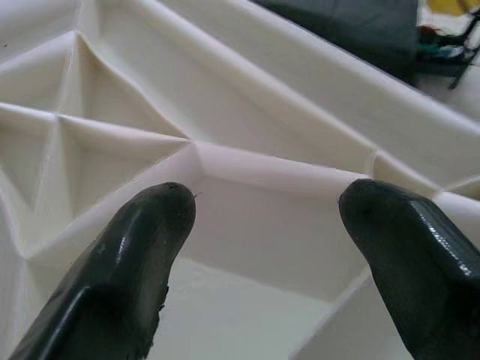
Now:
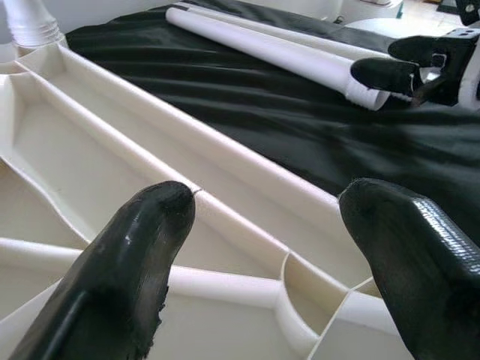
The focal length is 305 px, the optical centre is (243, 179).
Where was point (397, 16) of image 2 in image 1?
out of view
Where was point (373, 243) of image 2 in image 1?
on the gripper
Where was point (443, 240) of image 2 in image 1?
on the gripper
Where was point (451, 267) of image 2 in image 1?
on the gripper
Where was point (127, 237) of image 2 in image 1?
on the gripper
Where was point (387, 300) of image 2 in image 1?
on the gripper
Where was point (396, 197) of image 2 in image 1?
on the gripper
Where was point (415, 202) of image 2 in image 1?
on the gripper
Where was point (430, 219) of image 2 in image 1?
on the gripper
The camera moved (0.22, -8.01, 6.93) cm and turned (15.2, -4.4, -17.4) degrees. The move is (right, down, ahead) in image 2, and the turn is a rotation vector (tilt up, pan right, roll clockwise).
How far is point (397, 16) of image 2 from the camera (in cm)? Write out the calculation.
Same point in image 1: out of view, so can't triangulate
Estimated depth ~ 124.2 cm
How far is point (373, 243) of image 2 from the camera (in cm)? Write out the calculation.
Same point in image 1: it moves with the camera, so can't triangulate
Estimated depth ~ 8.5 cm
